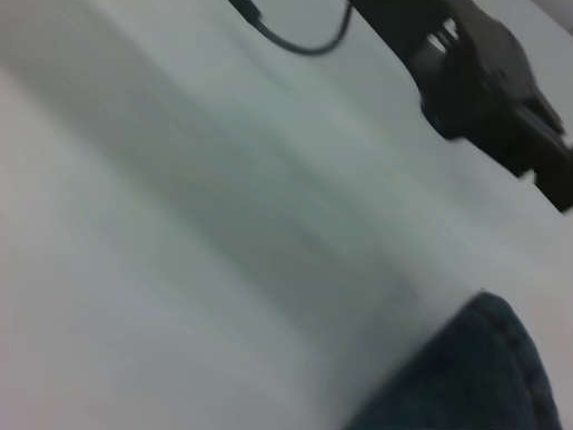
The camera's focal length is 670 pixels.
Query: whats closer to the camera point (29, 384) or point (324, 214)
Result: point (29, 384)
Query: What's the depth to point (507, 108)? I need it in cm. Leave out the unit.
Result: 22
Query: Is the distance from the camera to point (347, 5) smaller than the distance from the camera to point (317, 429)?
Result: No
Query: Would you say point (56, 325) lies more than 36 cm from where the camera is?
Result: No
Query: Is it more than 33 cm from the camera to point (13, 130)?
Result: No
